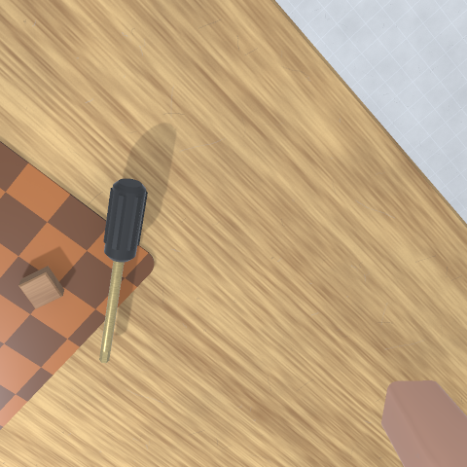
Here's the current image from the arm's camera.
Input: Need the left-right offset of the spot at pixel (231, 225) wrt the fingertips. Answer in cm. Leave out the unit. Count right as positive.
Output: 5.1
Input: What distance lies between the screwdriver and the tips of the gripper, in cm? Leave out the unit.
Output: 24.7
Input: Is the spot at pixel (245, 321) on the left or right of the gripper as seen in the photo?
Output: right
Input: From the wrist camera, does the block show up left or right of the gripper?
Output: left
